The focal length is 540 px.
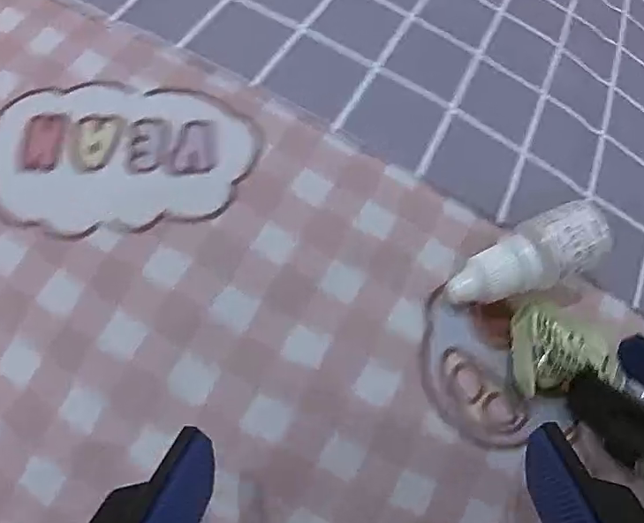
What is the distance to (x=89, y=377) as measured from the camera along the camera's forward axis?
0.147 metres

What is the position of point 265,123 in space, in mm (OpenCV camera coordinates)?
(-20, -49, 188)

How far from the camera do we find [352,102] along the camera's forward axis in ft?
0.655

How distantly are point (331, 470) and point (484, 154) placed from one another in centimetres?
13.1

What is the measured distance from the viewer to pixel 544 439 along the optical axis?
0.100 meters

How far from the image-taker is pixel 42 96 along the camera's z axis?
17.5cm

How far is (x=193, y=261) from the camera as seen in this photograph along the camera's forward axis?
166 mm

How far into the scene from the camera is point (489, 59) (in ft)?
0.738

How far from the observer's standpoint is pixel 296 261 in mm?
172

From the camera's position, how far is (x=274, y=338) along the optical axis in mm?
162

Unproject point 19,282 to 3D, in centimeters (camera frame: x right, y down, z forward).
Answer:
(-9.5, 0.5, 15.2)

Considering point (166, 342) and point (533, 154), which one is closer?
point (166, 342)

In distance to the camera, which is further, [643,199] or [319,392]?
[643,199]

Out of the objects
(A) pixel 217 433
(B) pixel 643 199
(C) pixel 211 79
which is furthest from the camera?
(B) pixel 643 199

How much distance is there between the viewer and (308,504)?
146 millimetres

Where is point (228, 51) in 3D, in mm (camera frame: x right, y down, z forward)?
(-37, -81, 197)

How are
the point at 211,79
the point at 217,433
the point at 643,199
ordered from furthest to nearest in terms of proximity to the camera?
the point at 643,199 → the point at 211,79 → the point at 217,433

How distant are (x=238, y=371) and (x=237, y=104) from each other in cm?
9.4

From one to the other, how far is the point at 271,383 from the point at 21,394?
0.076 m

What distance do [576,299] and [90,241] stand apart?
0.563 feet

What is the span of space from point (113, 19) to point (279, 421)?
165mm

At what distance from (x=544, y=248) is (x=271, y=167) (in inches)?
3.74

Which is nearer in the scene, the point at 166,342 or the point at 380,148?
the point at 166,342
